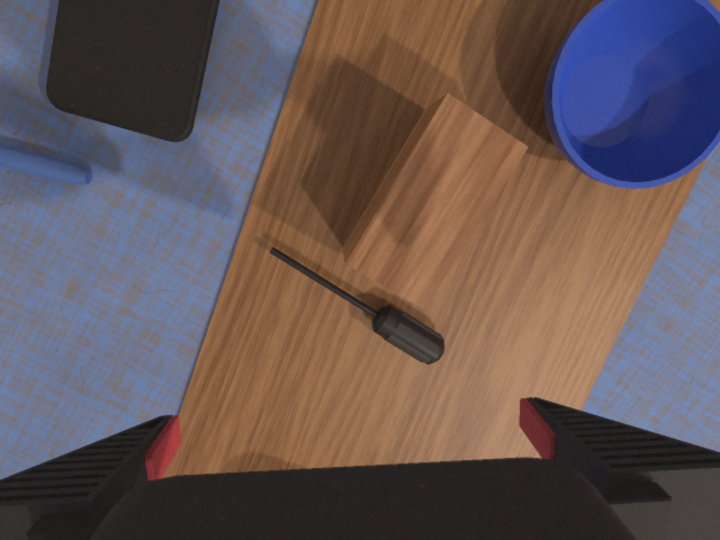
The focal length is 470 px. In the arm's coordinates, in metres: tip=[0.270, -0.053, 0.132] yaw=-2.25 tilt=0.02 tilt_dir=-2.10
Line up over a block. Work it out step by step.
Block: at (432, 199)
Spot straight below the gripper: (343, 313)
Offset right in the picture: about 0.040 m
Offset up in the picture: about 0.065 m
Picture right, in the arm's axes = (cos(yaw), sin(yaw)) = (cos(-2.25), sin(-2.25)) = (-0.628, -0.778)
Picture up, in the arm's axes = (-sin(yaw), cos(yaw)) = (0.778, -0.628)
Move = offset right * picture right + offset up * picture up = 0.040 * (-0.628, -0.778) + 0.065 * (0.778, -0.628) = (0.025, -0.072) m
Goal = tip + move = (0.270, -0.053) + (0.025, -0.072) = (0.295, -0.125) m
Distance to move = sqrt(0.025^2 + (-0.072)^2) = 0.076 m
Lined up already (within 0.02 m)? 0.076 >= 0.02, so no
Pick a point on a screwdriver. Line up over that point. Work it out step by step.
Screwdriver: at (386, 321)
Spot straight below the gripper: (343, 313)
Offset right in the picture: about 0.022 m
Offset up in the picture: about 0.000 m
Picture right, in the arm's axes = (cos(yaw), sin(yaw)) = (cos(-2.25), sin(-2.25)) = (-0.628, -0.778)
Picture up, in the arm's axes = (-sin(yaw), cos(yaw)) = (0.778, -0.628)
Move = offset right * picture right + offset up * picture up = 0.022 * (-0.628, -0.778) + 0.000 * (0.778, -0.628) = (-0.014, -0.017) m
Goal = tip + move = (0.270, -0.053) + (-0.014, -0.017) = (0.256, -0.070) m
Distance to move = sqrt((-0.014)^2 + (-0.017)^2) = 0.022 m
Lined up already (within 0.02 m)? 0.022 >= 0.02, so no
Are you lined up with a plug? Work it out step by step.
Plug: at (44, 165)
Spot straight below the gripper: (343, 313)
Offset right in the picture: about -0.143 m
Offset up in the picture: about 0.085 m
Picture right, in the arm's axes = (cos(yaw), sin(yaw)) = (cos(-2.25), sin(-2.25)) = (-0.628, -0.778)
Picture up, in the arm's axes = (-sin(yaw), cos(yaw)) = (0.778, -0.628)
Move = offset right * picture right + offset up * picture up = -0.143 * (-0.628, -0.778) + 0.085 * (0.778, -0.628) = (0.156, 0.058) m
Goal = tip + move = (0.270, -0.053) + (0.156, 0.058) = (0.426, 0.005) m
Distance to move = sqrt(0.156^2 + 0.058^2) = 0.166 m
Lined up (within 0.02 m)? 0.166 >= 0.02, so no
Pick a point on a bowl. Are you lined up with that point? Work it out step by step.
Bowl: at (637, 91)
Spot straight below the gripper: (343, 313)
Offset right in the picture: about 0.158 m
Offset up in the picture: about 0.113 m
Picture right, in the arm's axes = (cos(yaw), sin(yaw)) = (cos(-2.25), sin(-2.25)) = (-0.628, -0.778)
Picture up, in the arm's axes = (-sin(yaw), cos(yaw)) = (0.778, -0.628)
Move = offset right * picture right + offset up * picture up = 0.158 * (-0.628, -0.778) + 0.113 * (0.778, -0.628) = (-0.011, -0.194) m
Goal = tip + move = (0.270, -0.053) + (-0.011, -0.194) = (0.259, -0.247) m
Distance to move = sqrt((-0.011)^2 + (-0.194)^2) = 0.194 m
Lined up (within 0.02 m)? 0.194 >= 0.02, so no
